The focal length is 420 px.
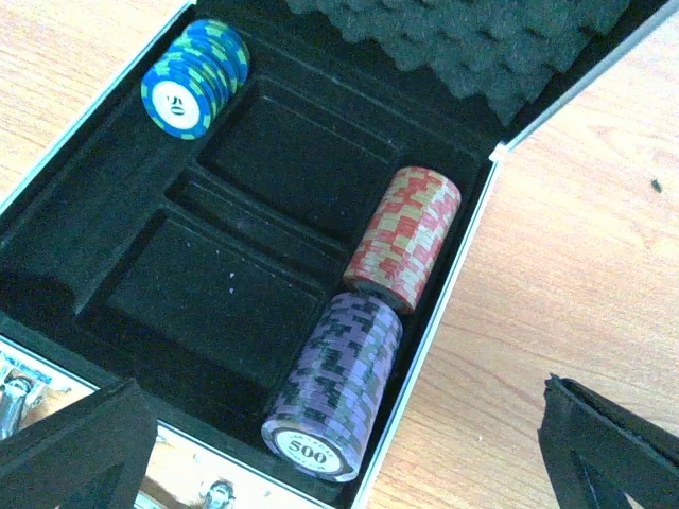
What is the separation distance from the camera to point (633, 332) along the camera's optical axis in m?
0.26

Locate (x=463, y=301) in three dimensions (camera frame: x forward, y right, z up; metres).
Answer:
(0.245, 0.072, -0.028)

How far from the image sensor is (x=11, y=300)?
0.18 meters

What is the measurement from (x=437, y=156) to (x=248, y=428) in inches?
6.88

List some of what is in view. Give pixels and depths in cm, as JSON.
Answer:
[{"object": "case", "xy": [203, 287], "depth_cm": 21.7}]

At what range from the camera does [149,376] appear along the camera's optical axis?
8.9cm

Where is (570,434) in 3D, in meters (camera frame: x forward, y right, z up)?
(0.083, 0.046, -0.036)

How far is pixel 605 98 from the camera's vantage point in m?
0.32

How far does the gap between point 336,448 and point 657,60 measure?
39.6cm

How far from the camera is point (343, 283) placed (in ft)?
0.71

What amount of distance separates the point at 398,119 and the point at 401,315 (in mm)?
110

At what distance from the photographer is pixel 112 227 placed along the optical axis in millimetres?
213

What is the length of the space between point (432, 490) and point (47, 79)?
1.038 feet

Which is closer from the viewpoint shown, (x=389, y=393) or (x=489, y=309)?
(x=389, y=393)

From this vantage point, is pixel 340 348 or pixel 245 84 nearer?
pixel 340 348

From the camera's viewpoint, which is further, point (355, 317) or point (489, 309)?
point (489, 309)

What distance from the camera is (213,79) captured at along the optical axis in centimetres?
21.8

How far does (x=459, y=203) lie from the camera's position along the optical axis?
22.8 cm
